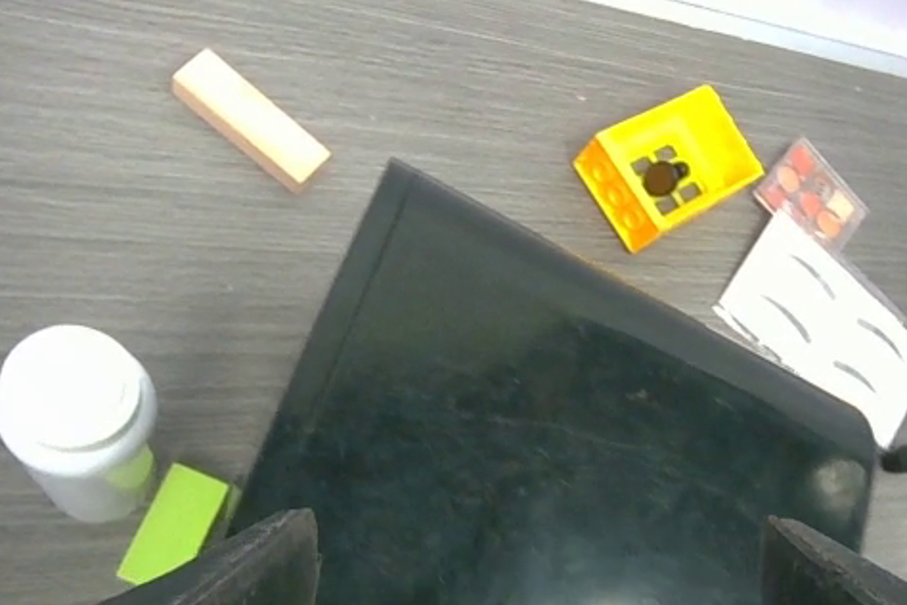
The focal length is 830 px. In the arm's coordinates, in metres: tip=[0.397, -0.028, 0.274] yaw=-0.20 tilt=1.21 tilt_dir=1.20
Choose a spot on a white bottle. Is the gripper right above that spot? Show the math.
White bottle: pixel (73, 403)
Where the gripper would land: (427, 572)
Gap right in the image ≈ -0.090 m
Gap up in the image ≈ 0.046 m
Image right, in the arm's axes = (cos(yaw), sin(yaw)) = (cos(-0.20), sin(-0.20)) = (0.980, -0.199)
Image up, in the arm's axes = (-sin(yaw), cos(yaw)) = (0.199, 0.980)
Move = gap right × image right + gap up × image up = -0.090 × (0.980, -0.199) + 0.046 × (0.199, 0.980) = (-0.079, 0.063) m
New position = tip + move = (0.397, -0.028) + (-0.079, 0.063) = (0.318, 0.035) m
Distance to move = √((-0.079)² + 0.063²) = 0.101 m
Lined up (within 0.02 m)? 0.101 ≥ 0.02, so no
